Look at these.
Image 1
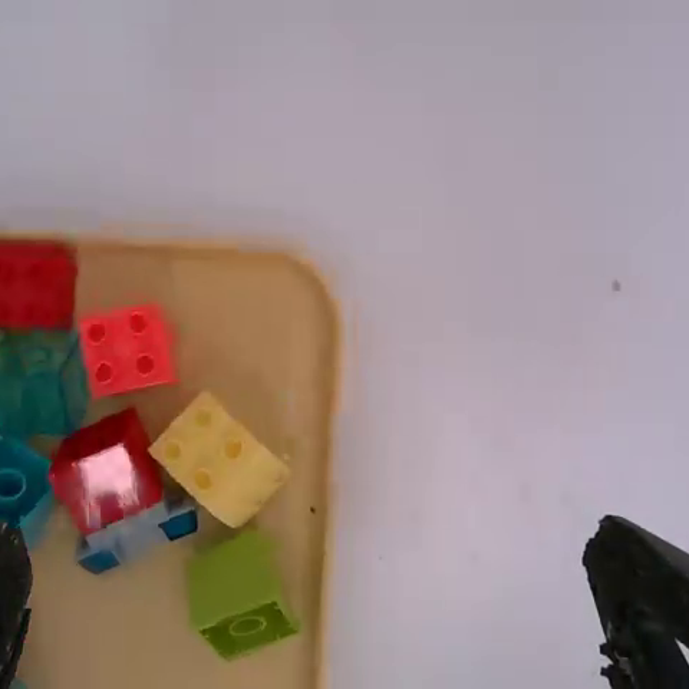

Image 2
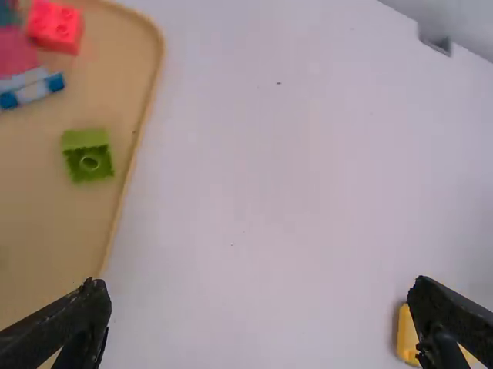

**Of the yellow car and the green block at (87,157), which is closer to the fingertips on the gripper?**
The green block

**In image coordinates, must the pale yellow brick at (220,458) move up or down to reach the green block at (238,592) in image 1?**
Down

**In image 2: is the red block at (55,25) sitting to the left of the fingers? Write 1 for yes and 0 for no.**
1

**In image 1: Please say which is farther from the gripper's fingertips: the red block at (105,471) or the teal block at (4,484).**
The teal block

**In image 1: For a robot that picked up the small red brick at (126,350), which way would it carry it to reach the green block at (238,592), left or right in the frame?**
Right

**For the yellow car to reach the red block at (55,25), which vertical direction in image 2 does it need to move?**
Up

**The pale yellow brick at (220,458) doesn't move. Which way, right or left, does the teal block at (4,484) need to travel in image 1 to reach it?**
Right

